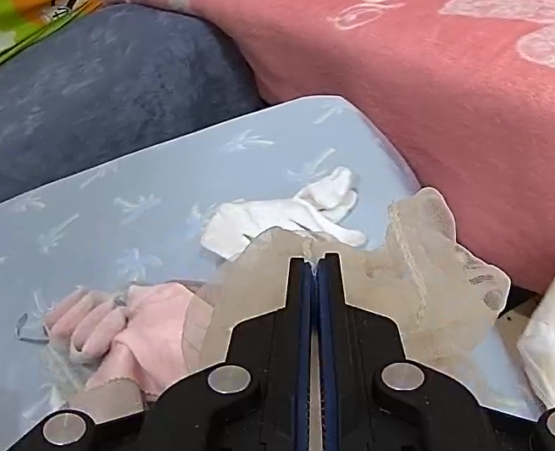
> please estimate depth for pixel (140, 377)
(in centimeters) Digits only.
29.0
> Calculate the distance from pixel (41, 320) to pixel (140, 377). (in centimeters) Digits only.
16.7
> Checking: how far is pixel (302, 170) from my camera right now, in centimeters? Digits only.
45.2
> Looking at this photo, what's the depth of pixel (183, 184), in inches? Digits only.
19.1
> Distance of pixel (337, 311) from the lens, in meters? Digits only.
0.102
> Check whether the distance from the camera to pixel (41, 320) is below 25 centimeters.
nope
